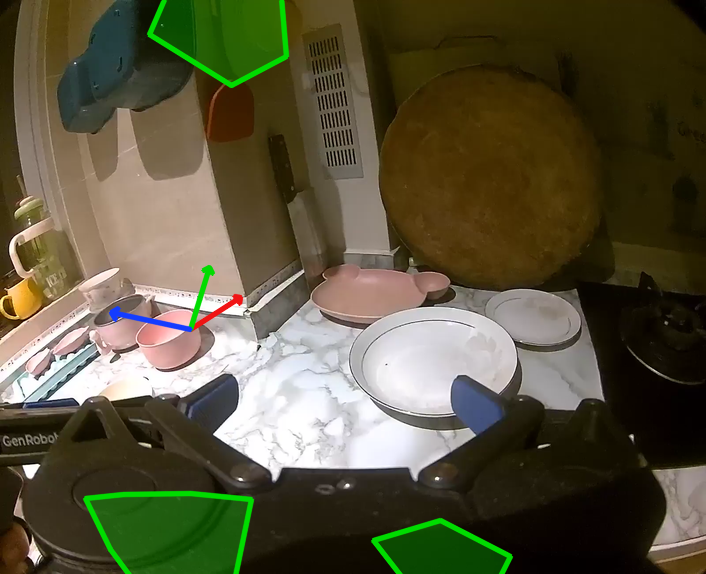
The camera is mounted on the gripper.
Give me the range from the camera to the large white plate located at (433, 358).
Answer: 41.1 centimetres
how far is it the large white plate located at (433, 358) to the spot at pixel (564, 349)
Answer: 19.1 centimetres
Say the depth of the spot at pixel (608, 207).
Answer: 48.2 centimetres
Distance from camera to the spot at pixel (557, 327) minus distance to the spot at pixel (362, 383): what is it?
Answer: 5.7 centimetres
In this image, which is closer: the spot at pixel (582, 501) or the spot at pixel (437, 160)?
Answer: the spot at pixel (582, 501)
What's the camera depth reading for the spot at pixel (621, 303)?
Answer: 41.6 centimetres
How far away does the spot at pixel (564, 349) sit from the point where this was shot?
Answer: 37.6 centimetres
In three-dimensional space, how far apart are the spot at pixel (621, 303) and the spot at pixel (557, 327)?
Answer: 16.4 centimetres
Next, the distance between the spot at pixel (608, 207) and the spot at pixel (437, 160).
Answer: 38.5 centimetres
